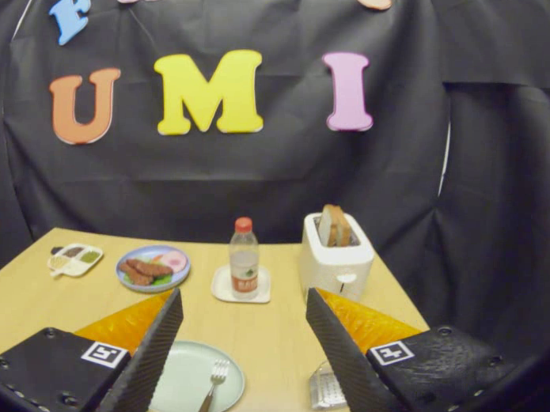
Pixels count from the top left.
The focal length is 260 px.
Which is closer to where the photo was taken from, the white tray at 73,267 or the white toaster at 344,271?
the white toaster
